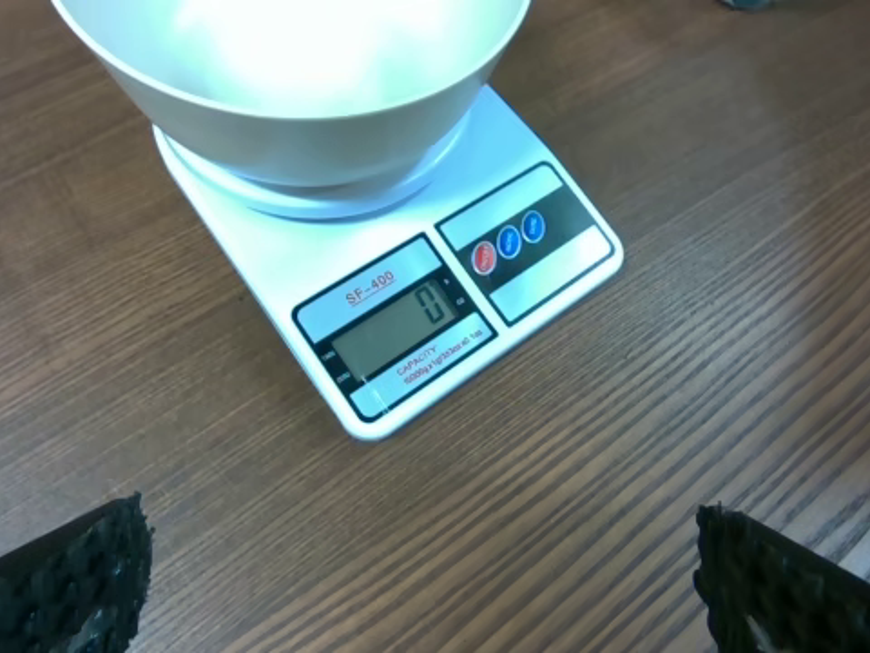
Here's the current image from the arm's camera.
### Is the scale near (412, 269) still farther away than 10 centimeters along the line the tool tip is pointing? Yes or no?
yes

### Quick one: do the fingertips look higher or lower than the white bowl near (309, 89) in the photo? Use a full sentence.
The fingertips are lower in the photo.

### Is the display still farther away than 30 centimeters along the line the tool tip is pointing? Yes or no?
no

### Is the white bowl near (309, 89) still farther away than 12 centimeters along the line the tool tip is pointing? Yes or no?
yes

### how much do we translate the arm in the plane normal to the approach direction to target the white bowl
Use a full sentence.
Aiming the tool tip at the white bowl without moving forward requires 5.6 centimeters to the left and 5.3 centimeters up.

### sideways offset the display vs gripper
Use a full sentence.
The side offset from the fingertips to the display works out to 1.9 centimeters to the left.

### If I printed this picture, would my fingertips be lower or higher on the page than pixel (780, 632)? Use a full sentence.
The fingertips are higher in the picture.

